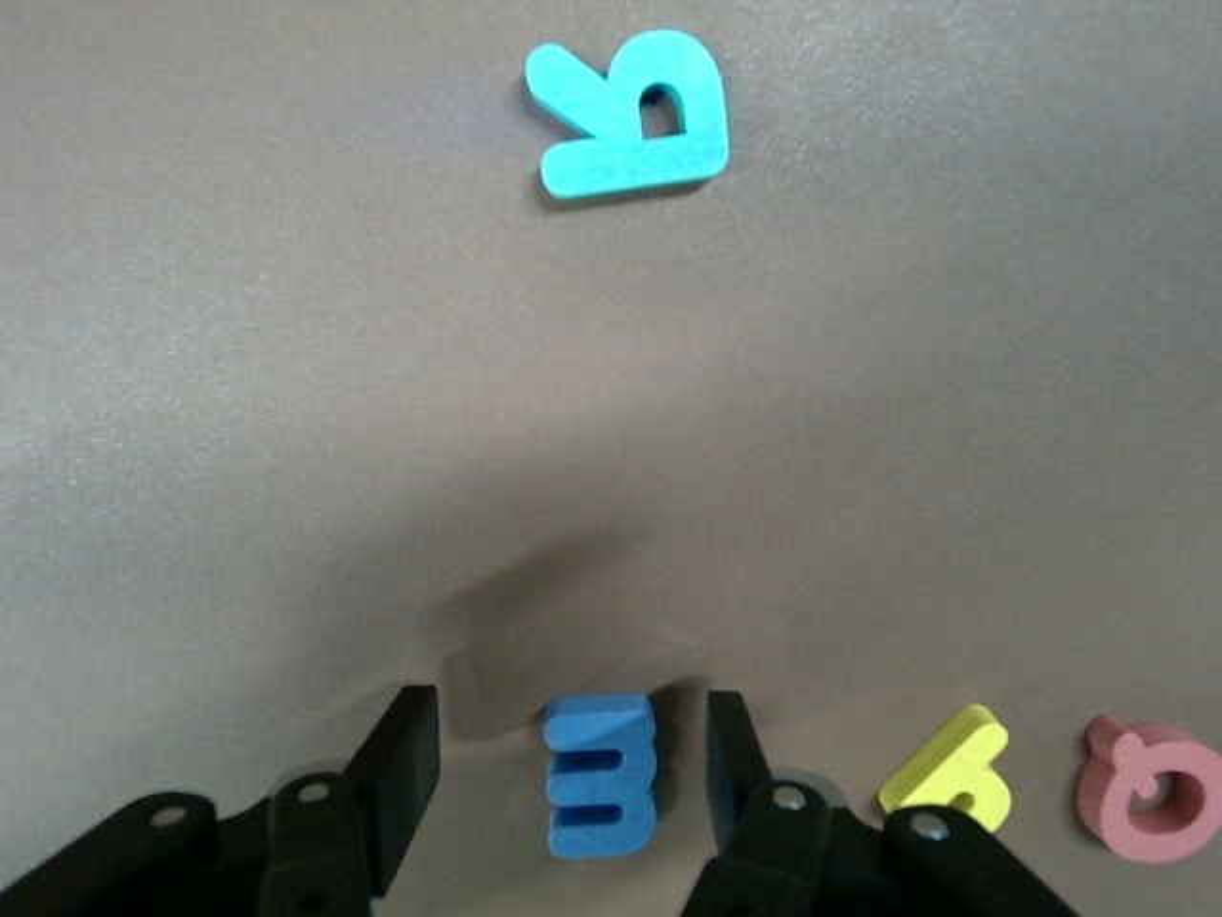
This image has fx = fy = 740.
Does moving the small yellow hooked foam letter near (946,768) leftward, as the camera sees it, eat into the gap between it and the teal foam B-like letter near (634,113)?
yes
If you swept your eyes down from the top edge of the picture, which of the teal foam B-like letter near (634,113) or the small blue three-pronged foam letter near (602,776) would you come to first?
the teal foam B-like letter
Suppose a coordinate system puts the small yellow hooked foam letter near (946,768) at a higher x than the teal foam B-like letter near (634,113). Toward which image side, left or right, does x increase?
right
